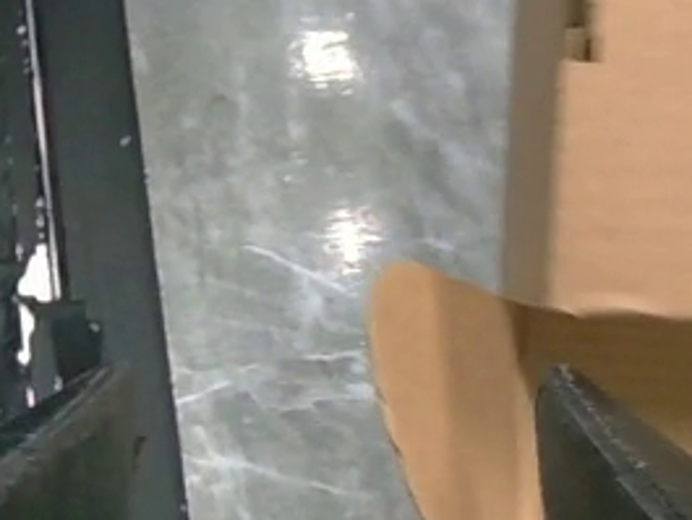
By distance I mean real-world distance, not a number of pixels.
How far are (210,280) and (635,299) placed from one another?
0.22 meters

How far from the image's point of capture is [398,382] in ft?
0.56

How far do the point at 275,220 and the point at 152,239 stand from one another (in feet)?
0.14

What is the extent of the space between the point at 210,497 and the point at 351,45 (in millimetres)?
169

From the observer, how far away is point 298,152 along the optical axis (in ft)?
1.20

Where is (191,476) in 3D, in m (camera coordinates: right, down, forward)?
(-0.049, 0.069, 0.328)

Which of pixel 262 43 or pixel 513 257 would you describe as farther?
pixel 262 43

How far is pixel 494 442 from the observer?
7.26 inches

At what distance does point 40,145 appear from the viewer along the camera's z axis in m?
0.35

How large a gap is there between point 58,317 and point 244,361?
0.203 feet

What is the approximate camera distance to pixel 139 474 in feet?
1.07

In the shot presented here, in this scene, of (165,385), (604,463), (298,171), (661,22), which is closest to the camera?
(604,463)

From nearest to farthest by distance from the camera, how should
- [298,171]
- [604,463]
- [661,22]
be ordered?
[604,463] → [661,22] → [298,171]

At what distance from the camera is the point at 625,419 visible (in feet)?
0.39

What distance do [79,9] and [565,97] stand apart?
269 mm

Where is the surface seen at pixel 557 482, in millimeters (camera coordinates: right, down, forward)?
(29, 30, 138)

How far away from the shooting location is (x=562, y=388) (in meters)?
0.14

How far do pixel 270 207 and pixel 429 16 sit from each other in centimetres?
9.8

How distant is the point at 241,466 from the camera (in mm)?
331

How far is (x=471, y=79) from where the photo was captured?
1.253 ft

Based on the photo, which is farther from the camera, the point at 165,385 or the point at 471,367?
the point at 165,385

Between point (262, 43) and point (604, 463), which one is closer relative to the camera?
point (604, 463)

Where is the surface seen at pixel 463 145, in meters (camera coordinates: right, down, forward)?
(0.043, -0.042, 0.374)
